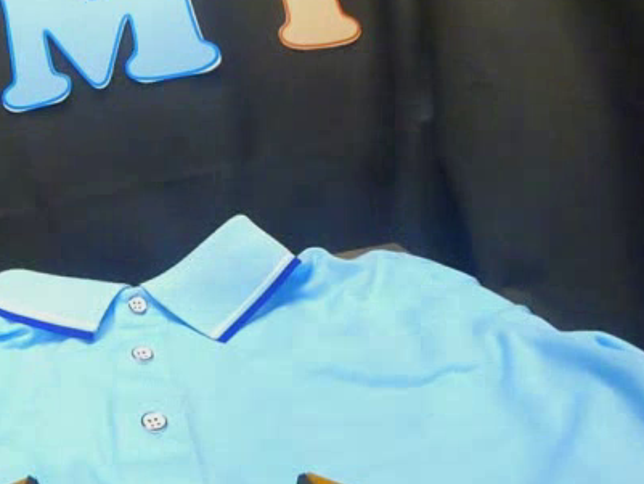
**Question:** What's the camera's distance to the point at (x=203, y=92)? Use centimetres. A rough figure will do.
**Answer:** 79

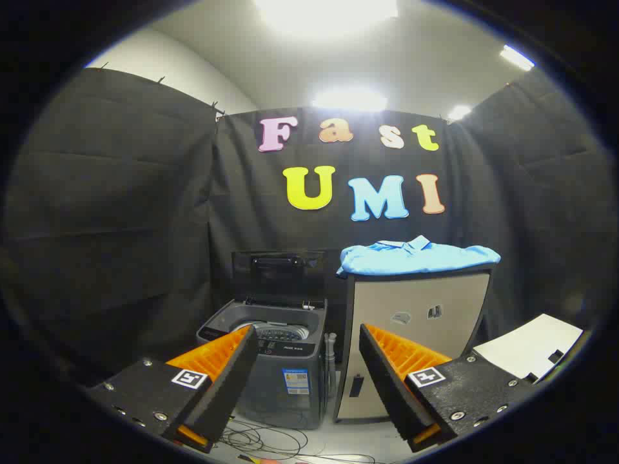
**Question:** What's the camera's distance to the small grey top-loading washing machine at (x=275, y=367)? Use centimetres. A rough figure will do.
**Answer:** 43

